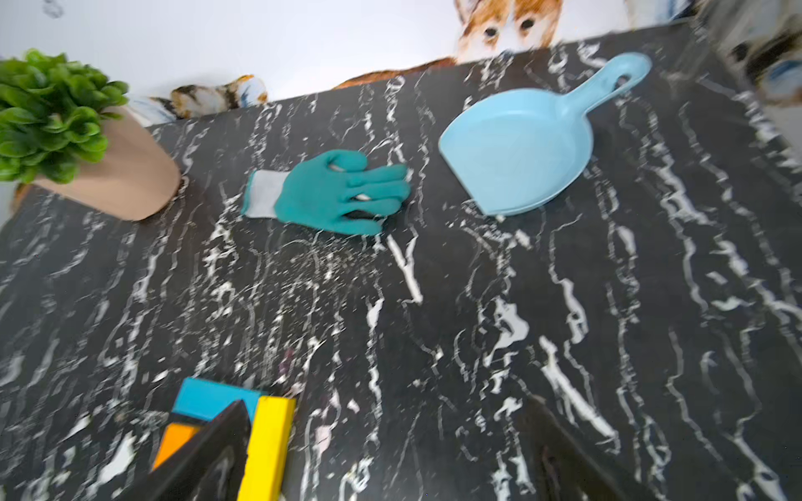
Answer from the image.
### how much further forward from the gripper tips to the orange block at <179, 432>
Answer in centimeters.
10.1 centimeters

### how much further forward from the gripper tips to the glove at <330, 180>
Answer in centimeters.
27.5 centimeters

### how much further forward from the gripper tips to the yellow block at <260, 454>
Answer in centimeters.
7.8 centimeters

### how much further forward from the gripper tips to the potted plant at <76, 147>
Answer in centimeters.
24.2 centimeters

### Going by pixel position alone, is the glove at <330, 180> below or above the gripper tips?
above

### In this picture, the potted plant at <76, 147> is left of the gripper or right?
left

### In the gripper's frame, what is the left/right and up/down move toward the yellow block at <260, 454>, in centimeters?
left by 11.0 centimeters and down by 16.0 centimeters

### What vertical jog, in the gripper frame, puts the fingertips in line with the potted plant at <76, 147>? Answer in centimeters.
up by 5.1 centimeters

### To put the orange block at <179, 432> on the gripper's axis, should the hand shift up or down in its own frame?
down

